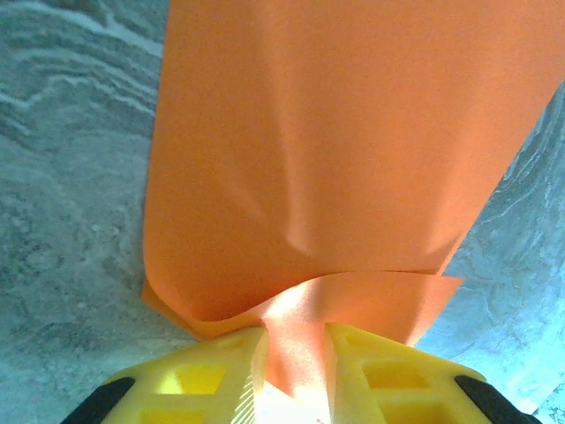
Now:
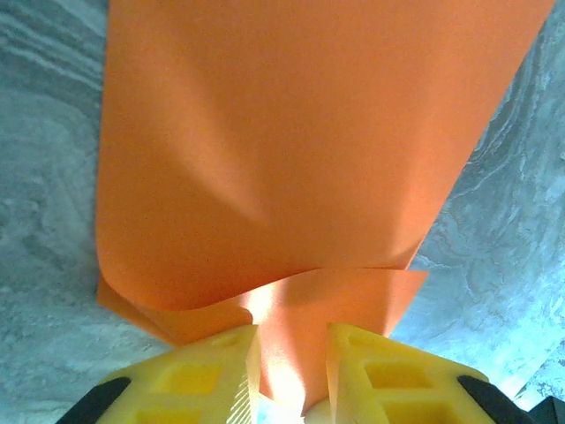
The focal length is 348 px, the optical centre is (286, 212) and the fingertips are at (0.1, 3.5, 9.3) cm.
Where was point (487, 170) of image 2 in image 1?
[514, 198]
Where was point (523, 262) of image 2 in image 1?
[542, 286]
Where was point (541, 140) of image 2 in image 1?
out of view
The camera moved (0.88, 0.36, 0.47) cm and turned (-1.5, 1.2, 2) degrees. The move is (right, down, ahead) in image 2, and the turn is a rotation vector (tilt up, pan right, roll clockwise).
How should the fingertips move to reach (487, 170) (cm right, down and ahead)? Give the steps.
Match in image 1: (514, 198)
Lens distortion: small
Corrected for the turn = (514, 198) rotated by (1.5, -1.2, -2) degrees = (503, 181)
Shift in x = 503 - 487 = 16 px
Pixels from centre = 503 - 286 = 217 px
Depth = (focal length * move right - pixels from centre * move ahead) / shift = (348 * 0.88 - 217 * 0.47) / 16 = (306.24 - 101.99) / 16 = 204.25 / 16 = 12.8 cm
Right of the camera = (x - centre x) * depth / focal length = (487 - 286) * 12.8 / 348 = 7.4 cm
Down from the camera = (y - centre y) * depth / focal length = (170 - 212) * 12.8 / 348 = -1.5 cm
From the fingertips = (right, down, depth) - fingertips = (7.4, -1.5, 12.8) - (0.1, 3.5, 9.3) = (7.3, -5.0, 3.5) cm
Between the fingers? no
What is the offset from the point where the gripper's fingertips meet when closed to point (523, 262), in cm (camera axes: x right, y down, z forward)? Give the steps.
Match in image 1: (542, 286)
Lens distortion: small
Corrected for the turn = (542, 286) rotated by (1.5, -1.2, -2) degrees = (532, 267)
Shift in x = 532 - 523 = 9 px, too small to triangulate
Depth ~ 20.5 cm
Right of the camera = (x - centre x) * depth / focal length = (523 - 286) * 20.5 / 348 = 14.0 cm
Down from the camera = (y - centre y) * depth / focal length = (262 - 212) * 20.5 / 348 = 2.9 cm
From the fingertips = (right, down, depth) - fingertips = (14.0, 2.9, 20.5) - (0.1, 3.5, 9.3) = (13.9, -0.6, 11.2) cm
Between the fingers? no
